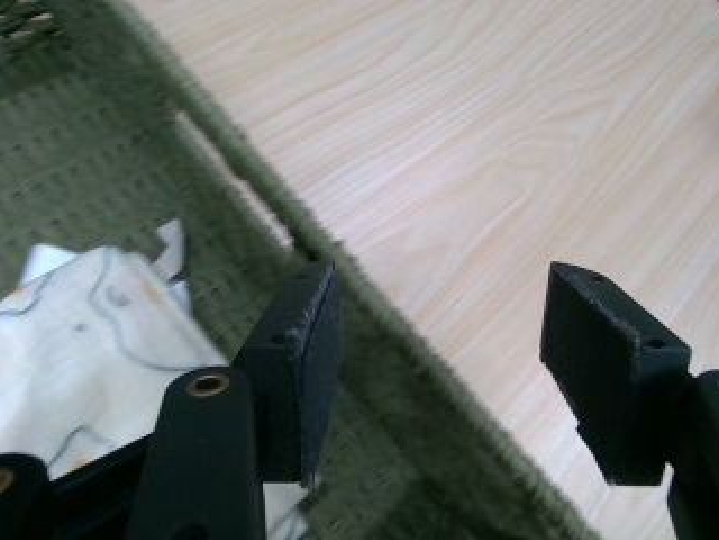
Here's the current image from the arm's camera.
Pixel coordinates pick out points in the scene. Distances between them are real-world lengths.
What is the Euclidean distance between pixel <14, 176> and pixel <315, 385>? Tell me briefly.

~0.260 m

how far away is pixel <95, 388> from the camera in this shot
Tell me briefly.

Close to 0.211 m.

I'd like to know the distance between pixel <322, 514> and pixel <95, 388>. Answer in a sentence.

They're about 0.111 m apart.

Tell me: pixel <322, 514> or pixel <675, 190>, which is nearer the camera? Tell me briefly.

Should be pixel <322, 514>.

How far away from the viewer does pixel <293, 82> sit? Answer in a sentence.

It's roughly 0.324 m from the lens.

